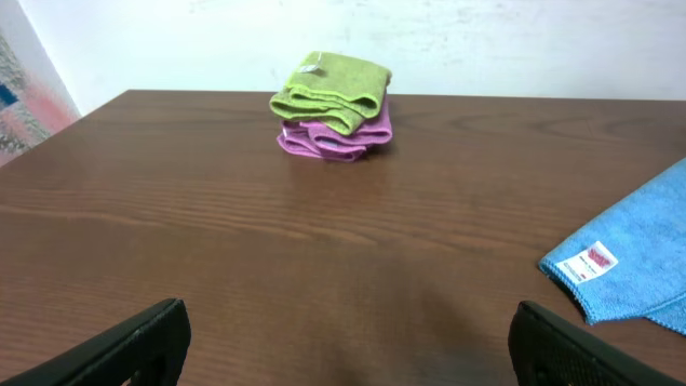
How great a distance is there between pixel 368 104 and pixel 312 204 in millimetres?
130

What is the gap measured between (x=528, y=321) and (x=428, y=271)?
0.715ft

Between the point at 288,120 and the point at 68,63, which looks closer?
the point at 288,120

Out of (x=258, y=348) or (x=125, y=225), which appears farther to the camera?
(x=125, y=225)

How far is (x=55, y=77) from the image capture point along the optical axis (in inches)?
28.86

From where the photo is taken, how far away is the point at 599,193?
36.7cm

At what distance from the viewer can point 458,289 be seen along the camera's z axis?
28.2 centimetres

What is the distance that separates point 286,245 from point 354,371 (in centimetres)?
13.3

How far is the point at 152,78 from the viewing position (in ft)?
2.270

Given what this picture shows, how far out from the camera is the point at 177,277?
30.7cm

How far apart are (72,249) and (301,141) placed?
0.851ft

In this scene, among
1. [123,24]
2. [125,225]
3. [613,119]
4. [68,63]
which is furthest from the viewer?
[68,63]

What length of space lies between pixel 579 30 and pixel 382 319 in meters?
0.527

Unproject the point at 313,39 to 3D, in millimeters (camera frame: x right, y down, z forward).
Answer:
(-49, -258, 591)

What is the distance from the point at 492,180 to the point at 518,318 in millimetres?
330

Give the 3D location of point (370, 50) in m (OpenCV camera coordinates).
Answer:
(0.045, -0.238, 0.585)

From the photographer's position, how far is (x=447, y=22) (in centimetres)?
53.9

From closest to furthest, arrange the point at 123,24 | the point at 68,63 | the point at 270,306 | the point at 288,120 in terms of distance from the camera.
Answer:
the point at 270,306, the point at 288,120, the point at 123,24, the point at 68,63

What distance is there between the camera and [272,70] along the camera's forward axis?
0.638 meters

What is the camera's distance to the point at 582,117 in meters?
0.501

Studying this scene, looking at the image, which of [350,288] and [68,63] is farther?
[68,63]

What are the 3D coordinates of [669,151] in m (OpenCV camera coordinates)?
(0.398, -0.050, 0.420)

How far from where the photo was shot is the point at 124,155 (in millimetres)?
482
